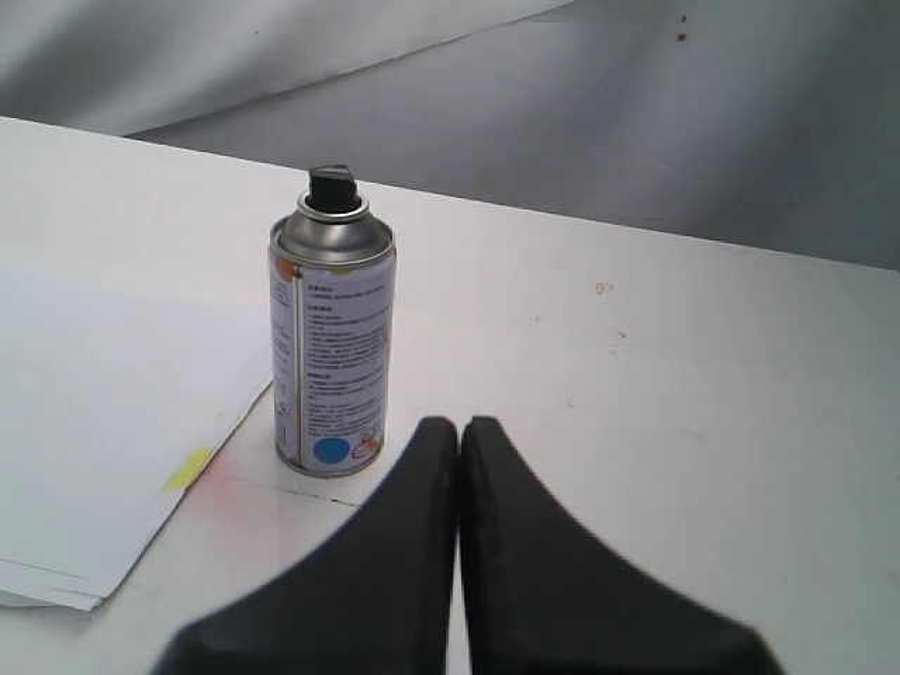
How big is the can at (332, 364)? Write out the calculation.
Real span ≈ 17.1 cm
Endpoints: (332, 166), (332, 476)
Span in the image = 476 − 166 = 310 px
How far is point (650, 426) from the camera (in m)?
0.457
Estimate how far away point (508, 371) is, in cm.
48.8
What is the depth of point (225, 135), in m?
1.057
